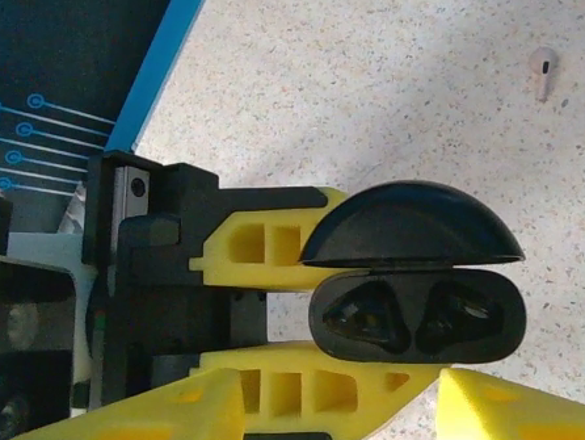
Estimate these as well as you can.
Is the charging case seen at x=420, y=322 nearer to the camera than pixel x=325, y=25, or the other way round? charging case seen at x=420, y=322
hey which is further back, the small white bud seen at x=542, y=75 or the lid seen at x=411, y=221 small white bud
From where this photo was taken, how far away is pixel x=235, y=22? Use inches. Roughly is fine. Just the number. 20
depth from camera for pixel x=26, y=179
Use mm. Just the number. 645
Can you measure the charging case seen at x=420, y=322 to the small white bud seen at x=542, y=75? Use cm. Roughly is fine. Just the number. 26
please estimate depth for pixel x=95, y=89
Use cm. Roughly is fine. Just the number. 63
